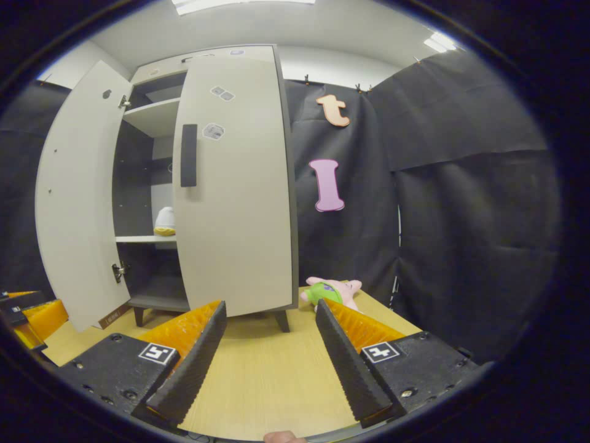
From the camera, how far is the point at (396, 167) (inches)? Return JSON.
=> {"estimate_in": 40.4}
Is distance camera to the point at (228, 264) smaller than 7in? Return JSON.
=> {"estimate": false}
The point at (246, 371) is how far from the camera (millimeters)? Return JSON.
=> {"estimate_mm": 313}
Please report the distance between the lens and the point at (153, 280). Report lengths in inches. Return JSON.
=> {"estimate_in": 20.5}
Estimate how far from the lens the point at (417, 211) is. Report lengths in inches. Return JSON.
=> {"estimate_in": 37.5}
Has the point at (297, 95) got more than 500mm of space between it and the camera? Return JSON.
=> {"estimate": true}
